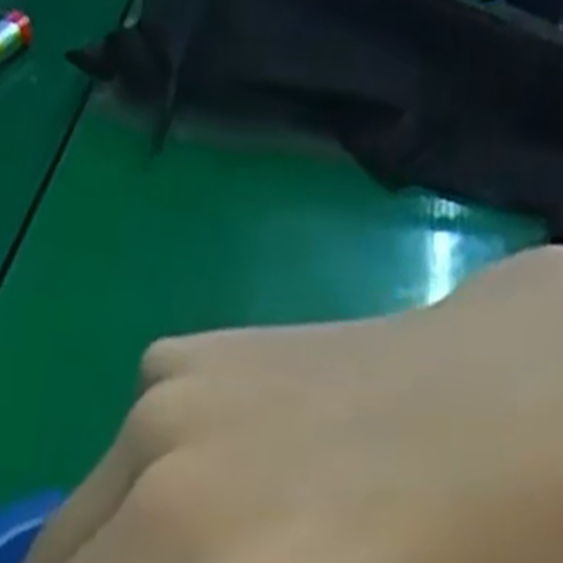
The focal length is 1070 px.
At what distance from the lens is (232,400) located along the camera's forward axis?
181 mm

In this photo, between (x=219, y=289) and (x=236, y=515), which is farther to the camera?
(x=219, y=289)

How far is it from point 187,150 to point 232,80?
0.037m

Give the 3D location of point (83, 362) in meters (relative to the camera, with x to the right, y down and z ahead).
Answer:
(-0.093, 0.038, 0.495)

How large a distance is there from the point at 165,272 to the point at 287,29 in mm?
118

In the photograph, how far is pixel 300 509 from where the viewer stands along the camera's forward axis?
16.5 centimetres

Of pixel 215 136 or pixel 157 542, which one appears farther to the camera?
pixel 215 136

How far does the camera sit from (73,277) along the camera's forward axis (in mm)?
473

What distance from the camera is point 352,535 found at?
16.2 cm

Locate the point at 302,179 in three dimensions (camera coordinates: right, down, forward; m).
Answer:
(0.009, -0.045, 0.478)

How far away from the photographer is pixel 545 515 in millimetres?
174

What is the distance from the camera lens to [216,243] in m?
0.468

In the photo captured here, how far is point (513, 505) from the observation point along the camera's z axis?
17.2 cm

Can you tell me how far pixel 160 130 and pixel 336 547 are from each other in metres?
0.343

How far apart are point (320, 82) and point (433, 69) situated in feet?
0.157

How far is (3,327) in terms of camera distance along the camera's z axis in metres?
0.484

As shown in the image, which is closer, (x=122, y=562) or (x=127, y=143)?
(x=122, y=562)

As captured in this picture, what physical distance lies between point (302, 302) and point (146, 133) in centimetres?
10.4

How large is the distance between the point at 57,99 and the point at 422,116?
0.171 m

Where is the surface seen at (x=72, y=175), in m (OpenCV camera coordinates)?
(-0.089, -0.046, 0.451)

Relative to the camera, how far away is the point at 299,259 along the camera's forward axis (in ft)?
1.541
